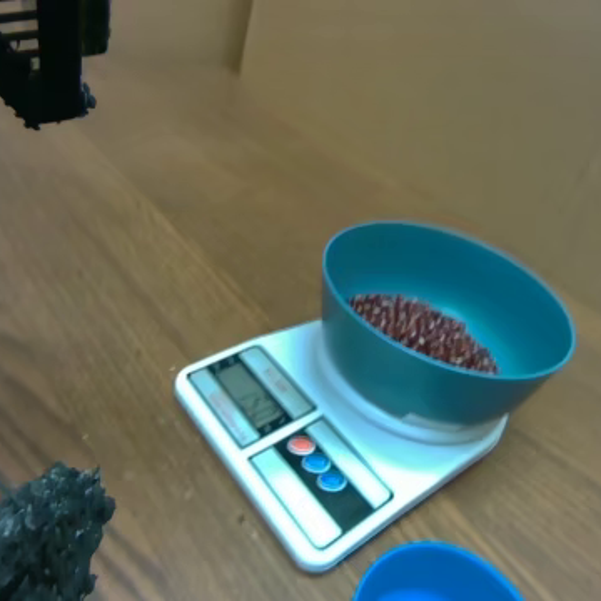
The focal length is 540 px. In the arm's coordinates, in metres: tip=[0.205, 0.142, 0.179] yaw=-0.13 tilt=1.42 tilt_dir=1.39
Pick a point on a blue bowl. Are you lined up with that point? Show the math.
Blue bowl: pixel (388, 257)
Spot straight below the gripper: below the picture
Error right in the picture ~ 0.046 m
Error up in the picture ~ 0.302 m
Picture right, in the arm's axes = (cos(yaw), sin(yaw)) = (cos(-0.13), sin(-0.13)) = (0.992, -0.130)
Picture up, in the arm's axes = (-sin(yaw), cos(yaw)) = (0.130, 0.992)
Move = error right * picture right + error up * picture up = 0.046 * (0.992, -0.130) + 0.302 * (0.130, 0.992) = (0.085, 0.294) m
Goal = tip + move = (0.205, 0.142) + (0.085, 0.294) = (0.290, 0.436) m
Length of the move = sqrt(0.085**2 + 0.294**2) = 0.306 m
Lined up (within 0.02 m)? 0.306 >= 0.02, so no
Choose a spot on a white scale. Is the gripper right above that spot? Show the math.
White scale: pixel (336, 466)
Spot straight below the gripper: below the picture
Error right in the picture ~ 0.031 m
Error up in the picture ~ 0.147 m
Picture right, in the arm's axes = (cos(yaw), sin(yaw)) = (cos(-0.13), sin(-0.13)) = (0.992, -0.130)
Picture up, in the arm's axes = (-sin(yaw), cos(yaw)) = (0.130, 0.992)
Move = error right * picture right + error up * picture up = 0.031 * (0.992, -0.130) + 0.147 * (0.130, 0.992) = (0.050, 0.142) m
Goal = tip + move = (0.205, 0.142) + (0.050, 0.142) = (0.255, 0.284) m
Length of the move = sqrt(0.050**2 + 0.142**2) = 0.151 m
Lined up (within 0.02 m)? 0.151 >= 0.02, so no
